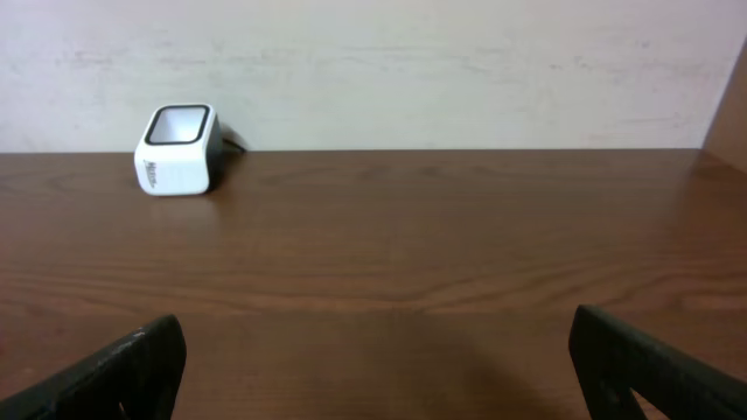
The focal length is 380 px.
(1) Estimate how much forward motion is left before the fingertips draw level with the scanner. Report lengths in cm.
Solution: 37.7 centimetres
(2) Test item: indicate whether the scanner is located left or right of the gripper.
Solution: left
